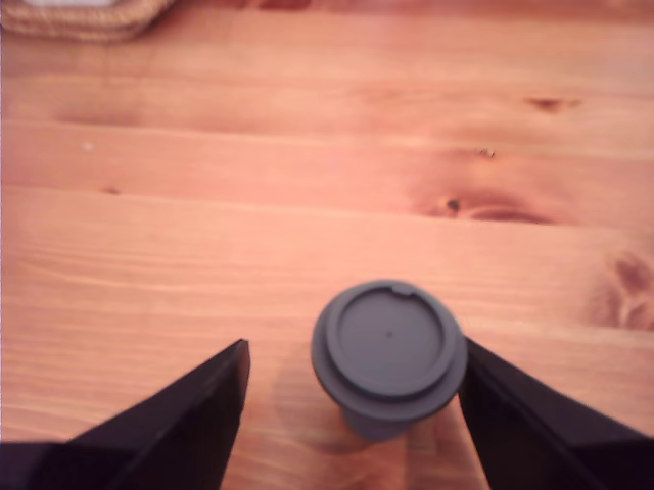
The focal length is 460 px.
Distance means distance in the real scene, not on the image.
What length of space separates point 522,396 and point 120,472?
2.91 inches

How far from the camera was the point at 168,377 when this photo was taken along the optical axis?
0.151 meters

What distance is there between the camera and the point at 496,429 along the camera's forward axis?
0.336 ft

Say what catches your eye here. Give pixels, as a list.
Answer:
- capsule [389,353]

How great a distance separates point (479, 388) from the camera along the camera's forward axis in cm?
11.0

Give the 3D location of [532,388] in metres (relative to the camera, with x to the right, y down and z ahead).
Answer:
(0.042, 0.030, 0.096)

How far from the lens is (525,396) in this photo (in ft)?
0.304

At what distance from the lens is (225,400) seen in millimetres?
111

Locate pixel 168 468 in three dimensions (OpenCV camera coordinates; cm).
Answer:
(-3.0, 4.2, 8.6)

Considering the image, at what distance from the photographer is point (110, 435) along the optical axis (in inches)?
3.24

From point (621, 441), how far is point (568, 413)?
0.013 m

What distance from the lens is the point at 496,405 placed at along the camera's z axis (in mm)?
101

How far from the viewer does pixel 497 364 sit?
0.355 ft
